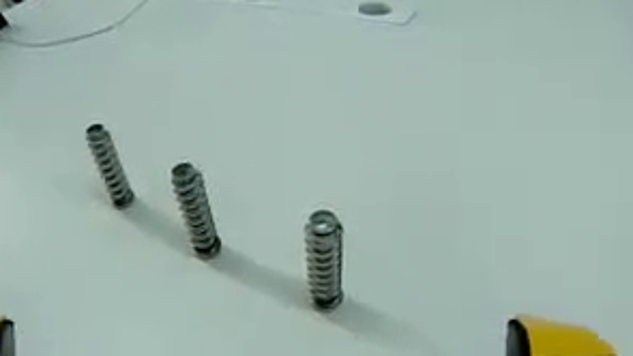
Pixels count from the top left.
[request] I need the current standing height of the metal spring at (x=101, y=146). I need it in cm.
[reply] around 5.5 centimeters
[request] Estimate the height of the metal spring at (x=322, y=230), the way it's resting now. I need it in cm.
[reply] around 5.7 centimeters
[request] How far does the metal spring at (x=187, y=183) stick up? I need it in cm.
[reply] around 5.5 centimeters
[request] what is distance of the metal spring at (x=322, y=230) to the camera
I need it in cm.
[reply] around 17.3 centimeters
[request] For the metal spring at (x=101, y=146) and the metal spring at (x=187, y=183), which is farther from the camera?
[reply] the metal spring at (x=101, y=146)
